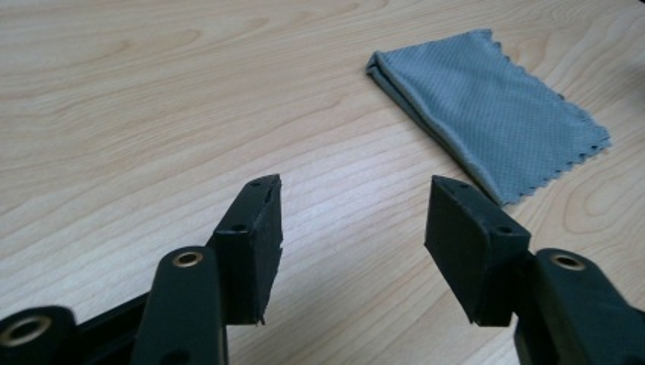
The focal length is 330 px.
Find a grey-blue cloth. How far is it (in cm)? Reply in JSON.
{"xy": [516, 134], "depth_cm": 20.7}
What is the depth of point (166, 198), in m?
0.14
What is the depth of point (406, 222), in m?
0.16
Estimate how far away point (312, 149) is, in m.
0.17
